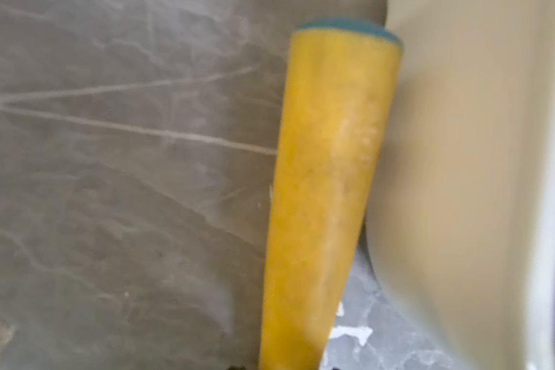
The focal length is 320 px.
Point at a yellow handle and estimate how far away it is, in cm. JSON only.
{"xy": [345, 56], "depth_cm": 6.5}
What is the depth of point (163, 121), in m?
0.090
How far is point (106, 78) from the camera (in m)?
0.085
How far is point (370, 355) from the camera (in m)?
0.119
